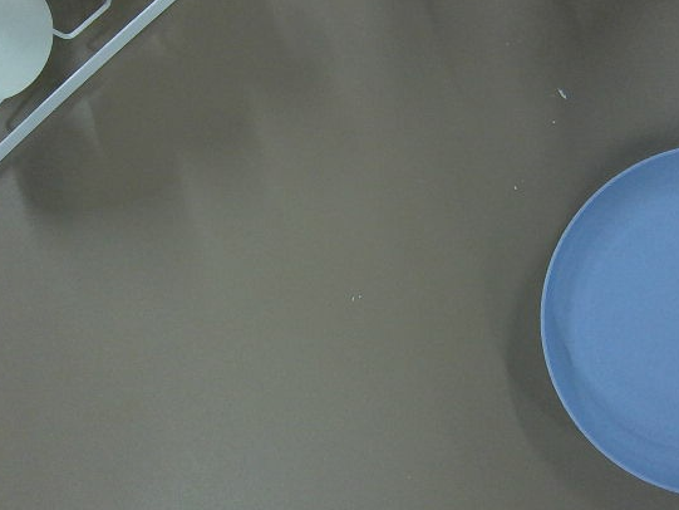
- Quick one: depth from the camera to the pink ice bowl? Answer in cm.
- I don't see a pink ice bowl.
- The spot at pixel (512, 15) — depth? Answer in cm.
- approximately 40 centimeters
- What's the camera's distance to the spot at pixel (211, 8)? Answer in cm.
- approximately 42 centimeters
